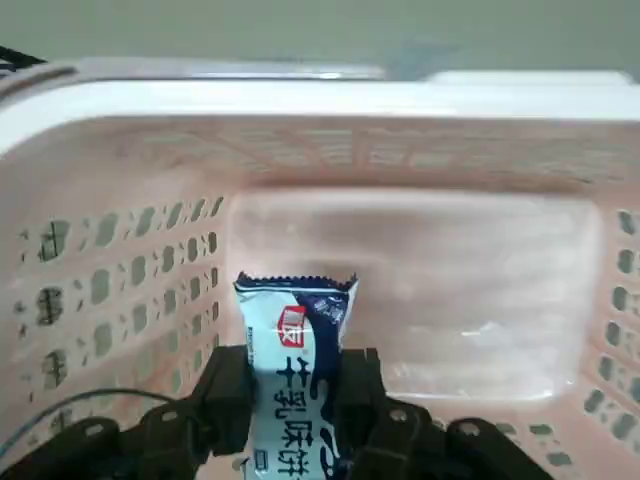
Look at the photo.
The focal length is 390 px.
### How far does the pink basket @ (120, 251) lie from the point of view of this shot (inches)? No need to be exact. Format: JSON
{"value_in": 6}

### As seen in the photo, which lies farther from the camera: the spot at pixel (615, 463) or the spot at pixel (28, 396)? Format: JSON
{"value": "spot at pixel (615, 463)"}

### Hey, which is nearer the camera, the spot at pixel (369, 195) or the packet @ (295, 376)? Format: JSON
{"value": "packet @ (295, 376)"}

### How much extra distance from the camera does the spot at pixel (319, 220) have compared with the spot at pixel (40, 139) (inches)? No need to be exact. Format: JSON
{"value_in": 6}

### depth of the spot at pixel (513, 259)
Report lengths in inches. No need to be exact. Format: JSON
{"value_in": 10}

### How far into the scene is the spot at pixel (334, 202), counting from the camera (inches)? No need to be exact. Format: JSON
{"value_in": 10}

